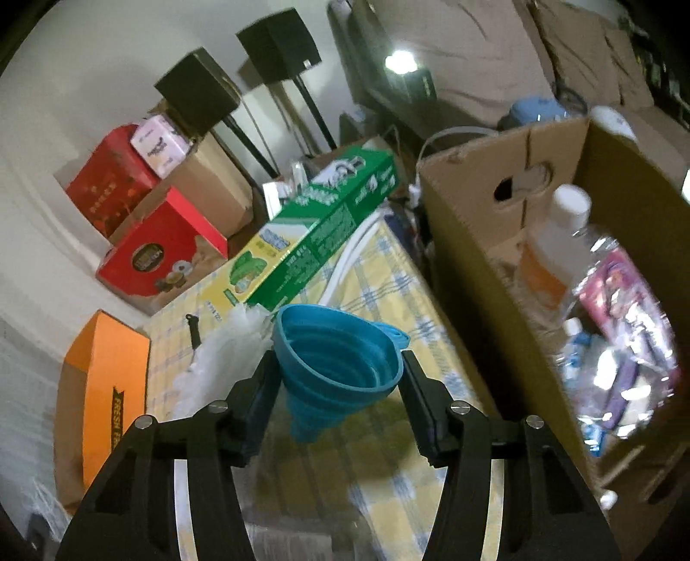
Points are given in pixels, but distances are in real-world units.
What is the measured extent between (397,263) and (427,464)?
0.158 metres

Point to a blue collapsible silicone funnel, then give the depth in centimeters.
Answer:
(339, 367), 13.3 centimeters

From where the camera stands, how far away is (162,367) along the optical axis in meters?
0.272

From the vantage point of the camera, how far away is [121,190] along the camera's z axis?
470 mm

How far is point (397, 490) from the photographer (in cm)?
12.6

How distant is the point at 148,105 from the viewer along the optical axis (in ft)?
1.962

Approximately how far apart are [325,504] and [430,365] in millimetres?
122

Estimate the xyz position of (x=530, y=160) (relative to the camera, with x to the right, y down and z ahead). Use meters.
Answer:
(0.197, -0.129, 0.197)

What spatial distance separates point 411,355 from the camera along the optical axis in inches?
4.36

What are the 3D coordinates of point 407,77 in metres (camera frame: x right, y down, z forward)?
(0.127, -0.384, 0.365)

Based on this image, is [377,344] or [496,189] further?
[496,189]

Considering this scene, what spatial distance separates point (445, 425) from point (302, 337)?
79 millimetres

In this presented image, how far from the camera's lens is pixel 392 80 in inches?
17.35

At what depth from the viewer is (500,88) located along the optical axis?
47.9cm

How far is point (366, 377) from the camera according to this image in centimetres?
12.6

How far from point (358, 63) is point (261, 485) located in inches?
41.66

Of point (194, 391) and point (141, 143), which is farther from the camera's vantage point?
point (141, 143)

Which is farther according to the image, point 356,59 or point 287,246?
point 356,59
